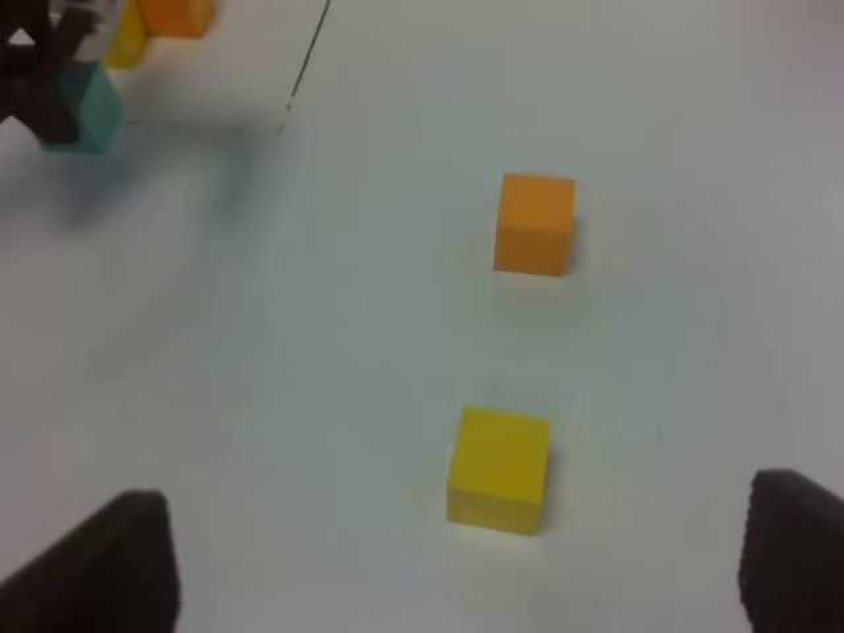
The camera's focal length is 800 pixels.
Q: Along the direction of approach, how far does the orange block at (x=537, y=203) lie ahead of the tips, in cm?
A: 33.5 centimeters
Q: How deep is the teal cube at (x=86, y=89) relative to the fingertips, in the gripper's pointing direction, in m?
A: 0.354 meters
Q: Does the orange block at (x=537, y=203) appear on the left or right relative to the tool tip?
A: right
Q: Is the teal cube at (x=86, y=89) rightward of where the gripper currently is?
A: no
